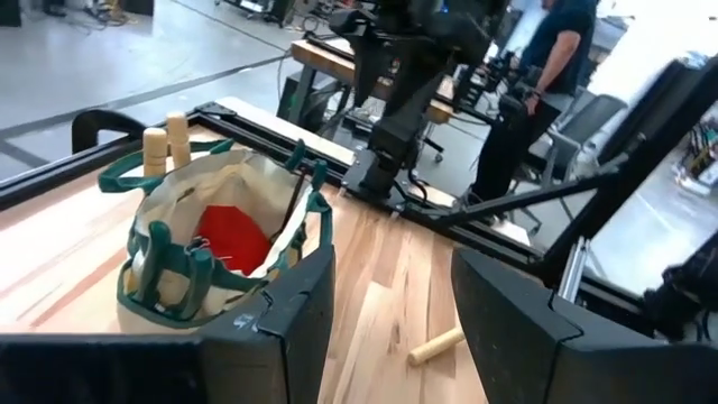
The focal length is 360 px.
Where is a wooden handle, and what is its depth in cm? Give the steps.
Location: (155, 135)
Endpoints: (154, 128), (154, 175)
Apparent size = 175 - 128 = 47 px
Physical size ~ 3.8 cm
Distance from the camera = focal length * physical size / apparent size = 360 * 3.8 / 47 = 29.1 cm
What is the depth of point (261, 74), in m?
3.66
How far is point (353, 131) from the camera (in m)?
3.03
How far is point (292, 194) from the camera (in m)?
0.40
